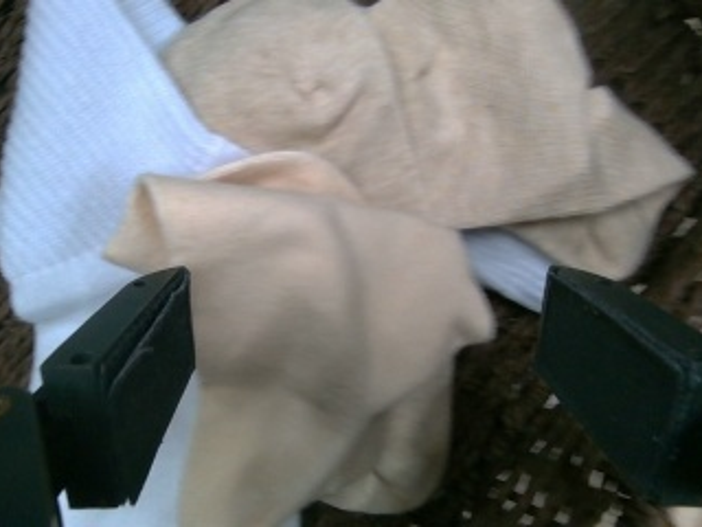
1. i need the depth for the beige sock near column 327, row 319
approximately 0.110 m
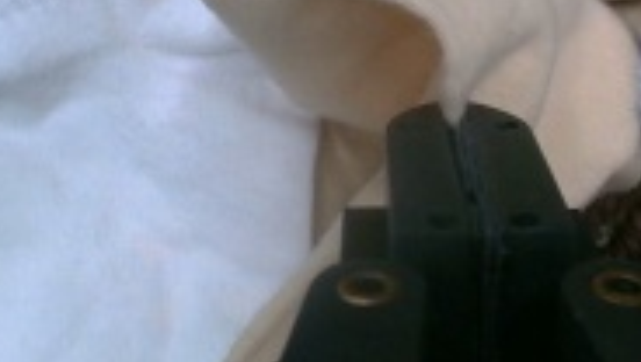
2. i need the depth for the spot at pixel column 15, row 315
approximately 0.159 m
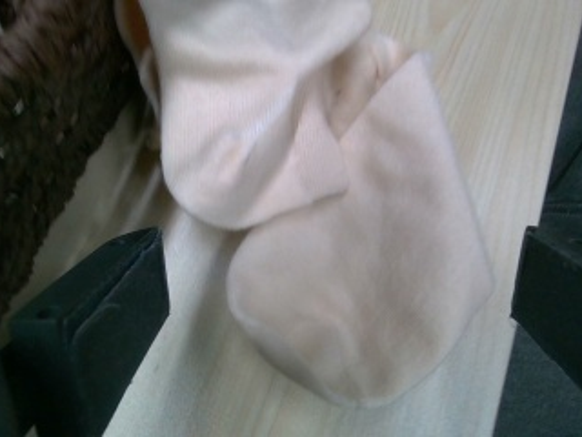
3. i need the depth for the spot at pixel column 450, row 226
approximately 0.131 m
